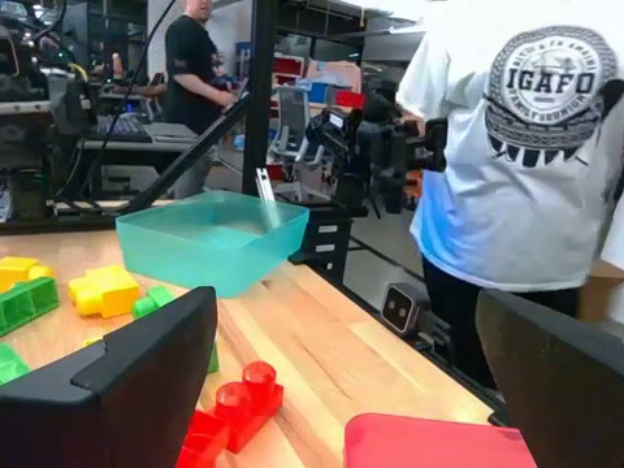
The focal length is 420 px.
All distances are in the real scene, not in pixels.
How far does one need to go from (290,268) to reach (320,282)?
59 mm

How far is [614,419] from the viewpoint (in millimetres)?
67

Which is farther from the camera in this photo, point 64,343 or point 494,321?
point 64,343

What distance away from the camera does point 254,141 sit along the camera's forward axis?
75.2 centimetres

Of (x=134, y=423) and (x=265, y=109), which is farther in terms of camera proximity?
(x=265, y=109)

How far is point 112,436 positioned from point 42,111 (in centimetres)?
55.0

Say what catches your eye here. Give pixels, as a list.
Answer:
- white printed T-shirt (545, 143)

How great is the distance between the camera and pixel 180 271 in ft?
1.65

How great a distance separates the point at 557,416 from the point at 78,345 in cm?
40.2

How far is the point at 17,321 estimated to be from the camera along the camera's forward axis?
0.39 meters

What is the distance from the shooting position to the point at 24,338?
1.241ft

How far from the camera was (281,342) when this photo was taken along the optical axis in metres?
0.42

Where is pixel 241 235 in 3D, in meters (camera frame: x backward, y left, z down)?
(-0.707, 0.119, 0.003)

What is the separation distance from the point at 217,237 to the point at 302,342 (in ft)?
1.02

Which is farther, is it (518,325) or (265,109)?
(265,109)

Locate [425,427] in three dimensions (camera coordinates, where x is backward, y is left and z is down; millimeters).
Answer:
(-247, -67, 114)

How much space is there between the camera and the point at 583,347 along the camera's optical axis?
2.85 inches

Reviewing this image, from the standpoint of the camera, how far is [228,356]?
1.280 feet
